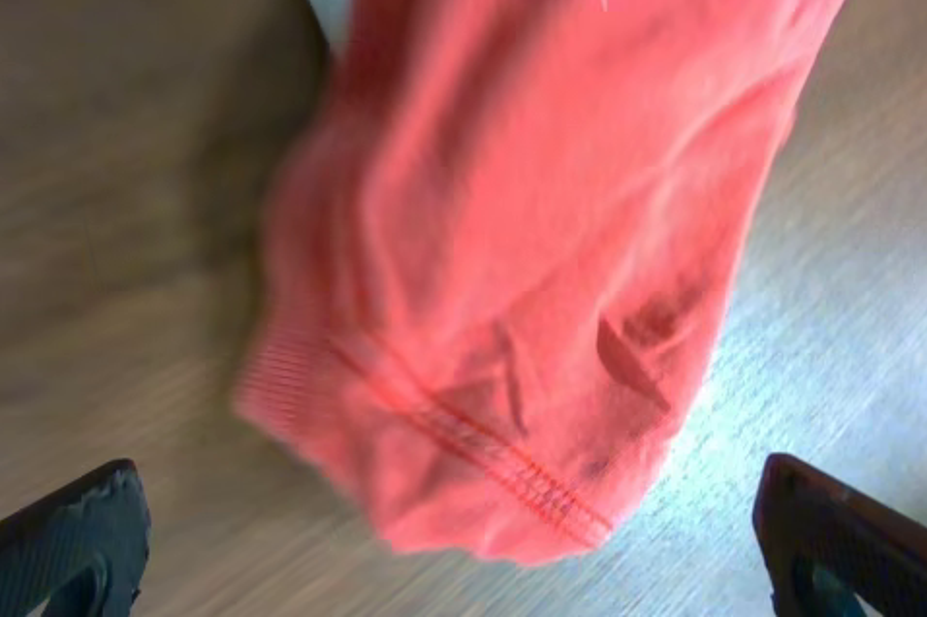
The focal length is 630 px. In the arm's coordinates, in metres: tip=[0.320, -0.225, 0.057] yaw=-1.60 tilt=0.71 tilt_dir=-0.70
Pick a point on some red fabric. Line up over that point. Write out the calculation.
Red fabric: at (516, 193)
Going straight down, the gripper lands at: (349, 440)
Error right in the picture ~ 0.036 m
Error up in the picture ~ 0.055 m
Picture right, in the arm's axes = (cos(yaw), sin(yaw)) = (cos(-1.60), sin(-1.60)) = (-0.029, -1.000)
Picture up, in the arm's axes = (-sin(yaw), cos(yaw)) = (1.000, -0.029)
Move = error right * picture right + error up * picture up = 0.036 * (-0.029, -1.000) + 0.055 * (1.000, -0.029) = (0.054, -0.038) m
Goal = tip + move = (0.320, -0.225) + (0.054, -0.038) = (0.374, -0.263) m
Distance to move = sqrt(0.054**2 + (-0.038)**2) = 0.066 m
Lined up before moving (within 0.02 m)? 0.066 >= 0.02, so no
